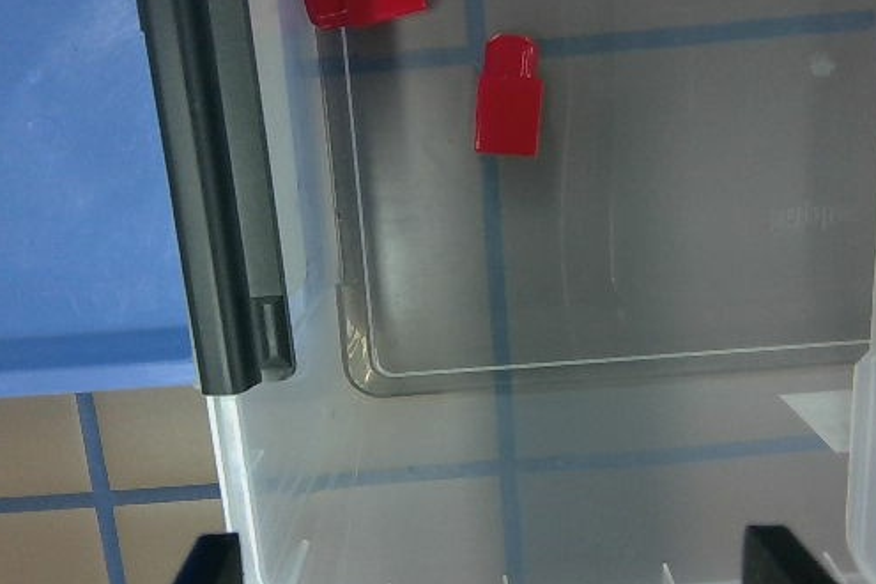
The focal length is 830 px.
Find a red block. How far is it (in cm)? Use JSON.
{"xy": [512, 91], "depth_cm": 40.8}
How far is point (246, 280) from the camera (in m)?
0.282
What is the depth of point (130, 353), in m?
0.459
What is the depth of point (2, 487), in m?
0.498
